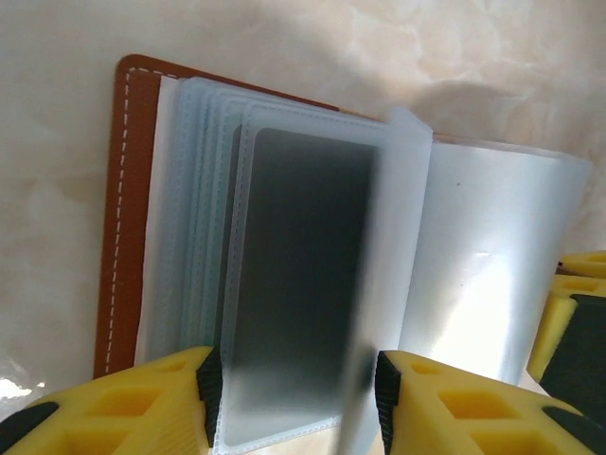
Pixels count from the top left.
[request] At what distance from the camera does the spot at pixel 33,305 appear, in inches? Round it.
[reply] The camera is 3 in from the spot at pixel 33,305.
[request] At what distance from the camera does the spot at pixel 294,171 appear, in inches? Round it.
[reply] The camera is 4 in from the spot at pixel 294,171.
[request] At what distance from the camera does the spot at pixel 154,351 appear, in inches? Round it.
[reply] The camera is 4 in from the spot at pixel 154,351.
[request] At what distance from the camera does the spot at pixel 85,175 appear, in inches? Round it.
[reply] The camera is 3 in from the spot at pixel 85,175.
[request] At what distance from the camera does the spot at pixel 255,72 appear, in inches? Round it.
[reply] The camera is 4 in from the spot at pixel 255,72.
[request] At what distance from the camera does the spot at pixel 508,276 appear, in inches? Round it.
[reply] The camera is 5 in from the spot at pixel 508,276.
